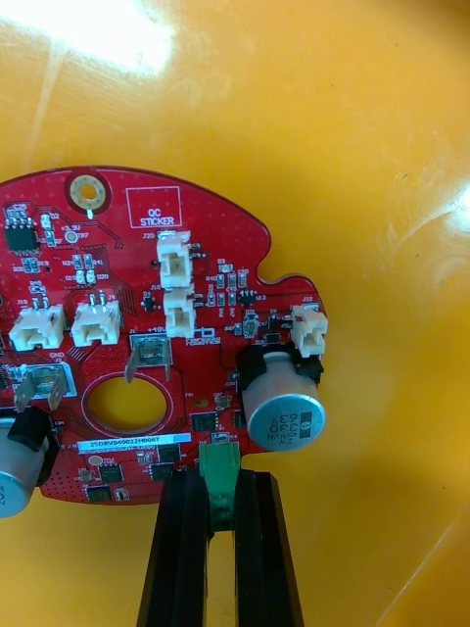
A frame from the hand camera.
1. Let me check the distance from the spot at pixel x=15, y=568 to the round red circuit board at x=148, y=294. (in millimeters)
96
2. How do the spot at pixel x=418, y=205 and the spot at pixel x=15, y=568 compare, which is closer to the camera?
spot at pixel x=418, y=205
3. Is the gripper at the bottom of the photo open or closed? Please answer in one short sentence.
The gripper is nearly closed, with only a narrow gap between its fingers.
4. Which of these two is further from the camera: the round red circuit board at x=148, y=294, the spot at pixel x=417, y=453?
spot at pixel x=417, y=453
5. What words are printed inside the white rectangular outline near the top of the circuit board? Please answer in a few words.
QC STICKER
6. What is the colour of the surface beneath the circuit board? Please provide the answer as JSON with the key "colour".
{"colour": "yellow-orange"}
